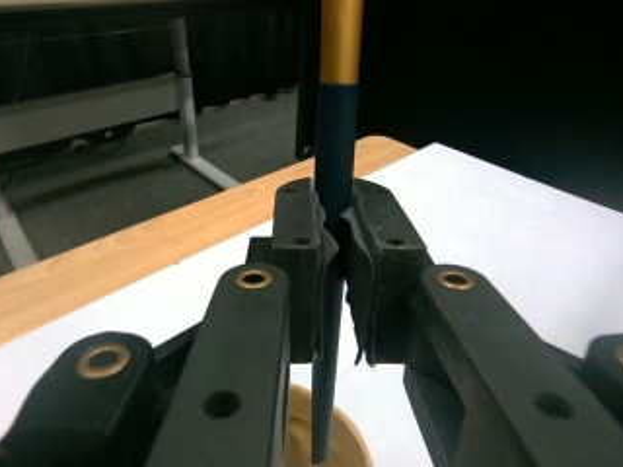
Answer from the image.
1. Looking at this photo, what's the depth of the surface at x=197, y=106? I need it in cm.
~241.1cm.
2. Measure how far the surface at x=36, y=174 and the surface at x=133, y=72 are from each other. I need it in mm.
~602mm.
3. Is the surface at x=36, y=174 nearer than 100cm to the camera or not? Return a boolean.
False
